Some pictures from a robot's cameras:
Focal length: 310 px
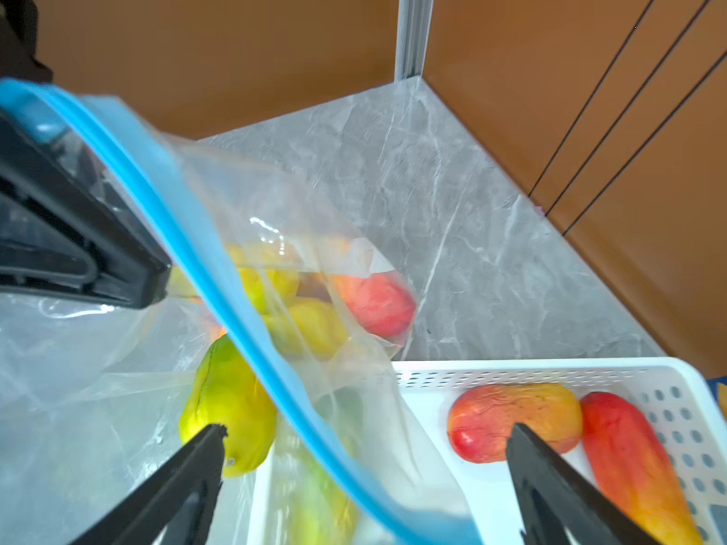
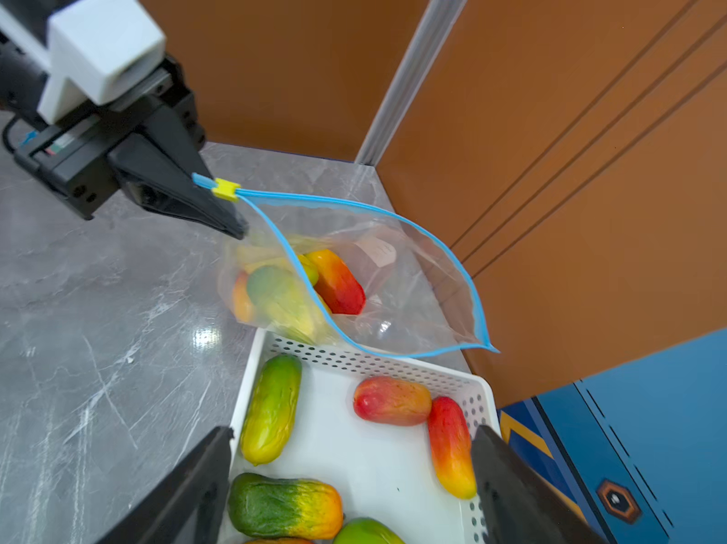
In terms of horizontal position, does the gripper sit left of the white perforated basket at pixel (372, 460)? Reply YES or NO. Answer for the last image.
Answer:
YES
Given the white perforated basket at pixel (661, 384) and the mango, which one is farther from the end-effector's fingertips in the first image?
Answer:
The white perforated basket
